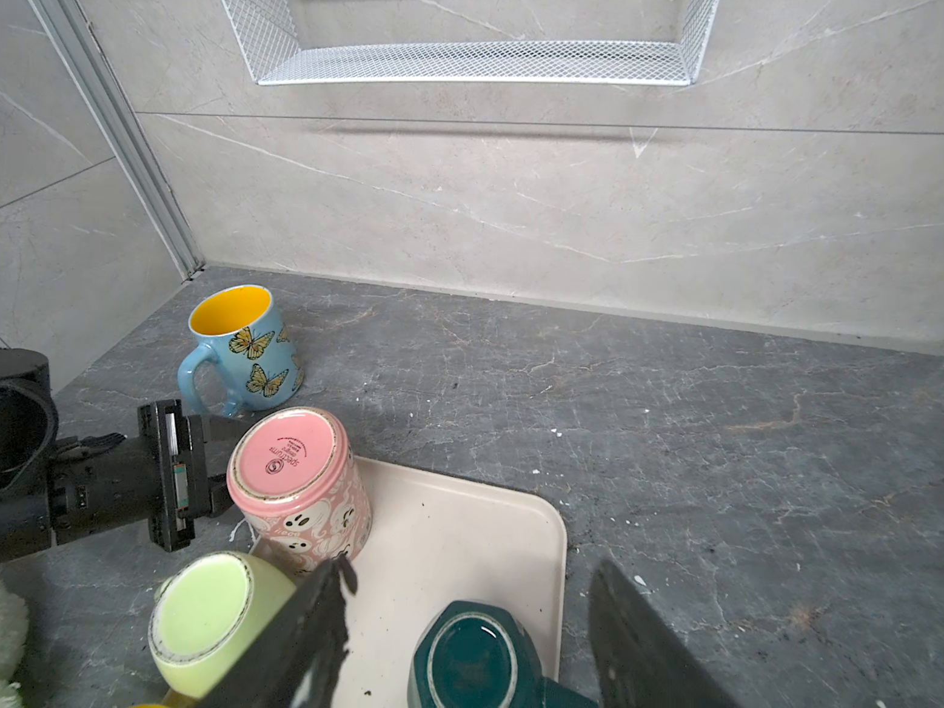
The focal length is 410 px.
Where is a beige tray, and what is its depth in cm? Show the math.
Location: (465, 539)
Edge pixels: (359, 584), (562, 603)
Size in pixels = √((562 - 359)² + (603 - 584)²) = 204 px
True size ≈ 17.0 cm
Distance = focal length × true size / size in pixels = 410 × 17.0 / 204 = 34.2 cm
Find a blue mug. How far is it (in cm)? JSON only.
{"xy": [244, 345], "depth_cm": 42.4}
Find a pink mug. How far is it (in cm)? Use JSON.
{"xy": [292, 476], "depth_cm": 29.2}
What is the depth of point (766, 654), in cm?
30.3
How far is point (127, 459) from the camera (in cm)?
27.5
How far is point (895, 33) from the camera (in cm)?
37.4
